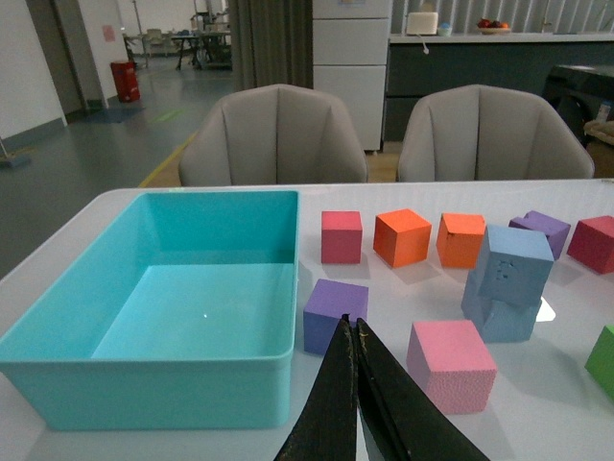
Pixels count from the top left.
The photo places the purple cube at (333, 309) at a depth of 15.5 inches.
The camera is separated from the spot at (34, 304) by 13.5 inches.
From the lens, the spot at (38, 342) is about 13.6 inches away.
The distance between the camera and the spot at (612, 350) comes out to 14.3 inches.
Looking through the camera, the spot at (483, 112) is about 40.2 inches away.
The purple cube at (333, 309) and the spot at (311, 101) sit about 29.6 inches from each other.
